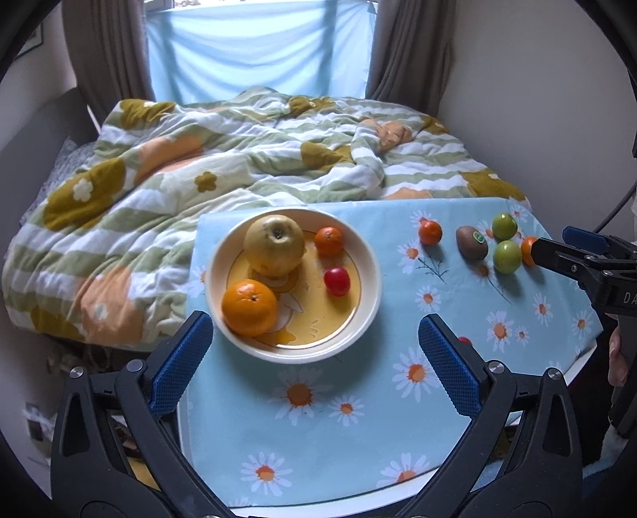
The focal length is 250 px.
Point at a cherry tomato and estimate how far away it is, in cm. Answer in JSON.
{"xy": [337, 277], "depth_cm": 27.3}
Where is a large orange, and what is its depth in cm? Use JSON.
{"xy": [249, 305], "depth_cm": 22.1}
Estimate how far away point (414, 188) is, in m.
0.690
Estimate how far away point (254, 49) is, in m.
1.031
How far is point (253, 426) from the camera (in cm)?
19.3
